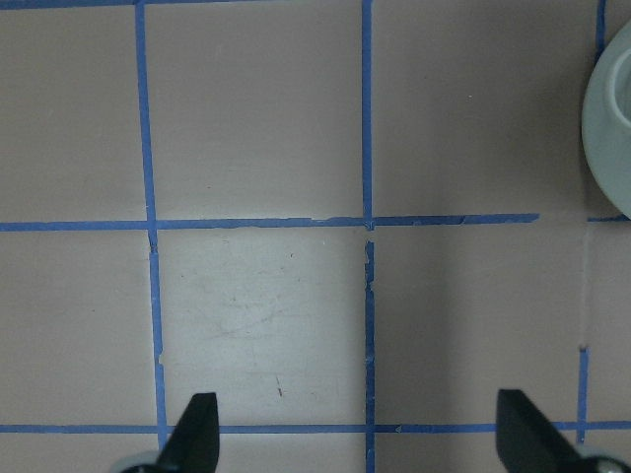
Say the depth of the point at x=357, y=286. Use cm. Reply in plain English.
The camera is separated from the point at x=357, y=286 by 50.4 centimeters.
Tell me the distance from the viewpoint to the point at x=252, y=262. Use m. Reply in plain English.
The camera sees the point at x=252, y=262 at a depth of 0.504 meters.
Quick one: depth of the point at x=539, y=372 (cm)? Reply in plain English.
Along the camera's viewing axis, the point at x=539, y=372 is 51.1 centimeters out.
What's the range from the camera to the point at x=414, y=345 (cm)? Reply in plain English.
The z-distance from the camera to the point at x=414, y=345 is 51.0 centimeters.
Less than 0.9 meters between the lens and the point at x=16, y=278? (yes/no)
Yes.
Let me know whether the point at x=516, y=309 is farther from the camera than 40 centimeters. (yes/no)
Yes.
